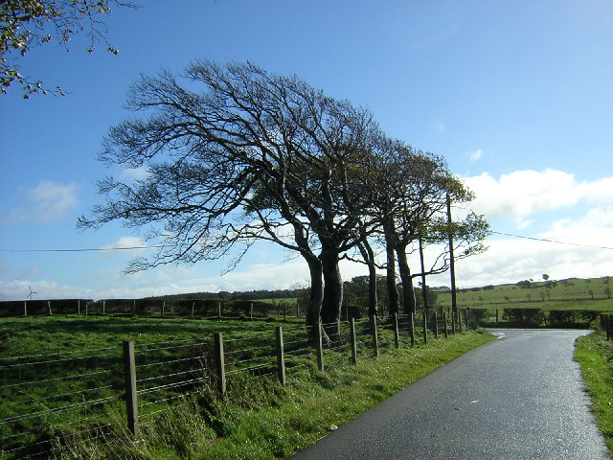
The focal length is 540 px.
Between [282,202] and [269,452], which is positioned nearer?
[269,452]

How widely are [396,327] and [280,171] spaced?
23.3 feet

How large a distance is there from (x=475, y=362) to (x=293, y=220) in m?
7.81

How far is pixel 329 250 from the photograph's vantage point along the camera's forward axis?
21.9m

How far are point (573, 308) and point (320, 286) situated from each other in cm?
4445

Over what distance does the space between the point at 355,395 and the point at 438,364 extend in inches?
279

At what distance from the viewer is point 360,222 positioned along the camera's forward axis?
22.7m

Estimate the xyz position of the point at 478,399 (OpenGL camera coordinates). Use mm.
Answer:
(3323, -3268, -10516)

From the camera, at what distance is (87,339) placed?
1853 centimetres

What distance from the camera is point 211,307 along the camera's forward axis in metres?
37.8

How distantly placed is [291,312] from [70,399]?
28824mm

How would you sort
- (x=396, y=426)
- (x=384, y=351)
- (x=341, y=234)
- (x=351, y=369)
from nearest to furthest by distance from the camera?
(x=396, y=426) < (x=351, y=369) < (x=384, y=351) < (x=341, y=234)

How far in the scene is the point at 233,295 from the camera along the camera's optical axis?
67000 mm

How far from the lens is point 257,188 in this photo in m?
22.6

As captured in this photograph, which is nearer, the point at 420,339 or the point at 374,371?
the point at 374,371

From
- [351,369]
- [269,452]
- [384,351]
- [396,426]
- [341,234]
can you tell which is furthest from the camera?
[341,234]

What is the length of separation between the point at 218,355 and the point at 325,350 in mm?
5817

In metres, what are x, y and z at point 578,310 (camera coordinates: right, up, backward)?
(24.26, -7.21, -48.44)

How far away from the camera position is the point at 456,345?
77.4 ft

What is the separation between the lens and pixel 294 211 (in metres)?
22.0

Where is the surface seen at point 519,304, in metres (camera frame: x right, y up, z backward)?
(29.26, -10.19, -74.69)

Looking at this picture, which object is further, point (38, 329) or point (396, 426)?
point (38, 329)

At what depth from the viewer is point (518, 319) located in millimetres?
52219
